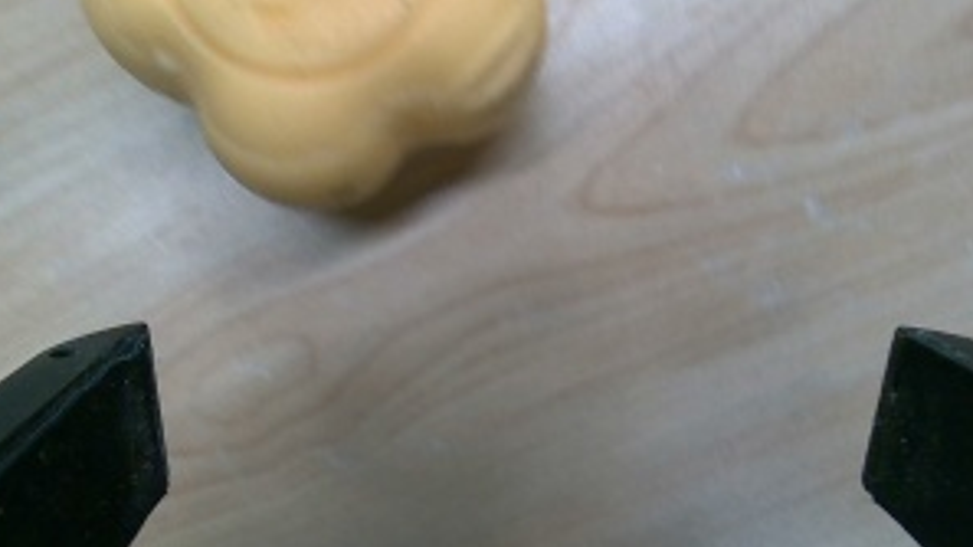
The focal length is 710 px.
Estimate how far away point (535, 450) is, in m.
0.128
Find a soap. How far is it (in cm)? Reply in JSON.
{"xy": [345, 54], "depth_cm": 9.0}
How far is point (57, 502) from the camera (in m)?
0.068
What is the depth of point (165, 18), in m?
0.092
